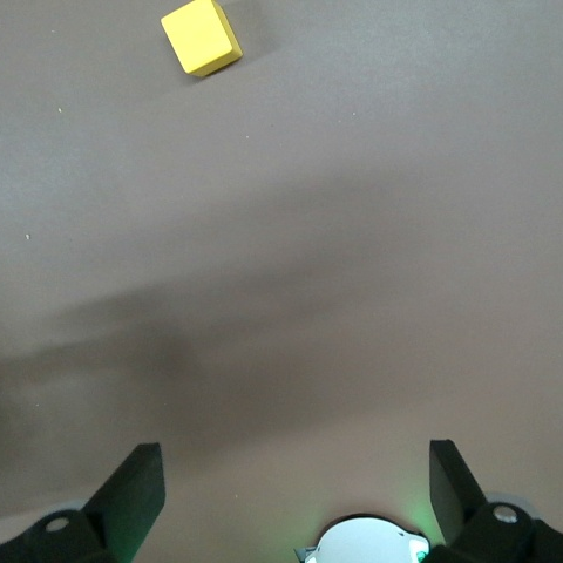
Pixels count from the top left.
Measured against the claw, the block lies left.
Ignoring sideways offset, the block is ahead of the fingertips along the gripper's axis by 275 mm.
